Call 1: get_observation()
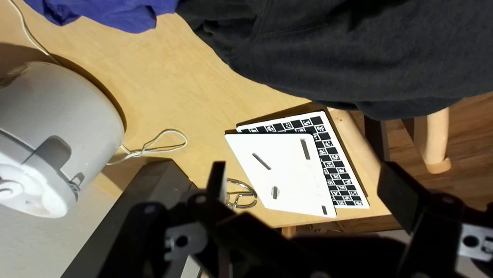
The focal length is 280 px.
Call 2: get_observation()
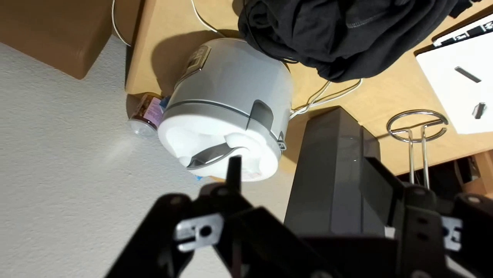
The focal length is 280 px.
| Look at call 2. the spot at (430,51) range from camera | 52.9 cm |
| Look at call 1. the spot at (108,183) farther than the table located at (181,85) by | 40.7 cm |
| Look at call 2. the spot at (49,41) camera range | 68.0 cm |
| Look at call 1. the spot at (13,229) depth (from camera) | 81.2 cm |
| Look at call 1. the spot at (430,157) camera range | 41.7 cm |
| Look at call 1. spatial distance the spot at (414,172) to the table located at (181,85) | 159.8 cm |
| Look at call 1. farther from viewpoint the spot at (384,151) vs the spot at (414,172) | The spot at (414,172) |
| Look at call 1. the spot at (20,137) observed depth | 47.1 cm |
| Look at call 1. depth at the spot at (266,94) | 52.4 cm |
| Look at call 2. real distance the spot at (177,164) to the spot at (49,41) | 46.9 cm |
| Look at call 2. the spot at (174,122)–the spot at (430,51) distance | 49.4 cm |
